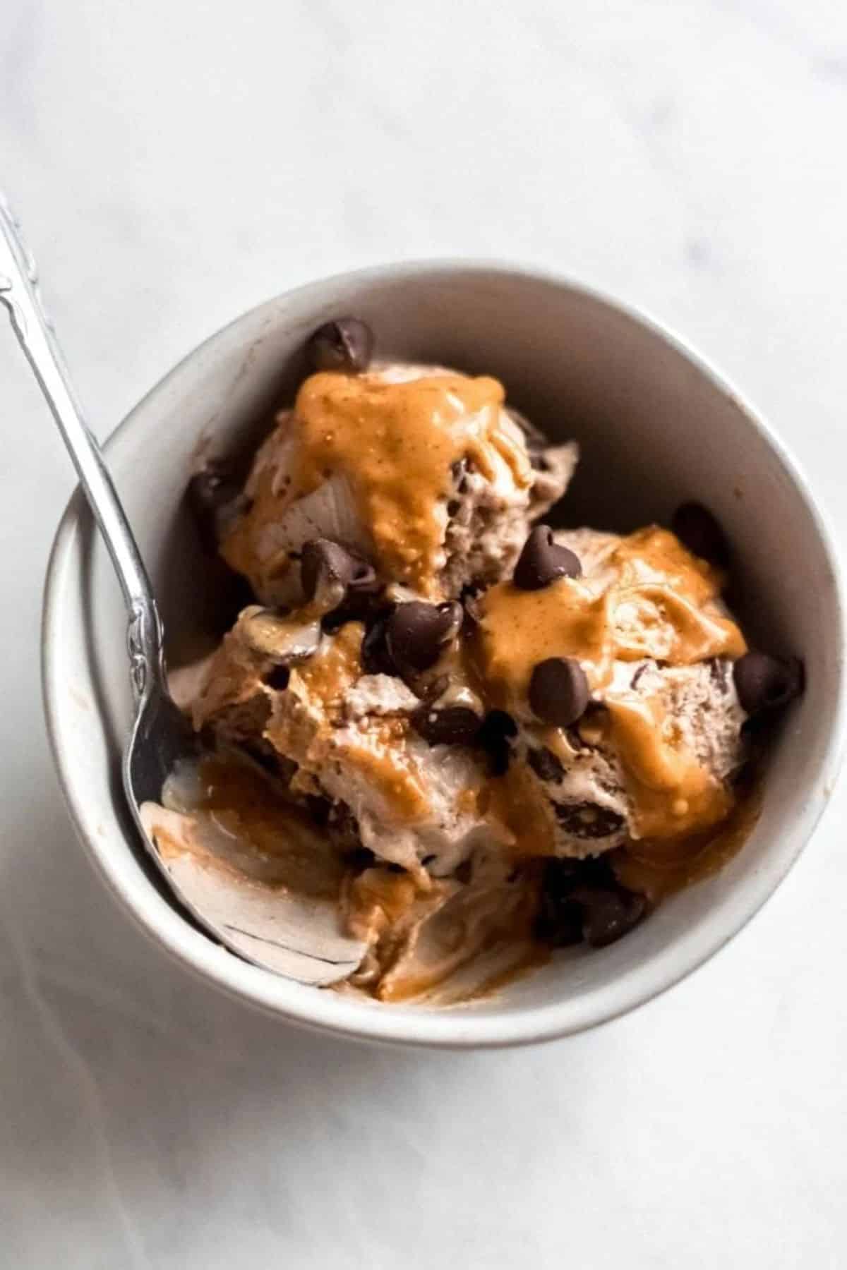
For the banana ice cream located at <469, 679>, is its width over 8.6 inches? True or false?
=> False.
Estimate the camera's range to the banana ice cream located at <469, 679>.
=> Approximately 13 inches.
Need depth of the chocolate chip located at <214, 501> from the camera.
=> Approximately 13 inches.
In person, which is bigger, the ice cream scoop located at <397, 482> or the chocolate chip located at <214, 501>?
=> The ice cream scoop.
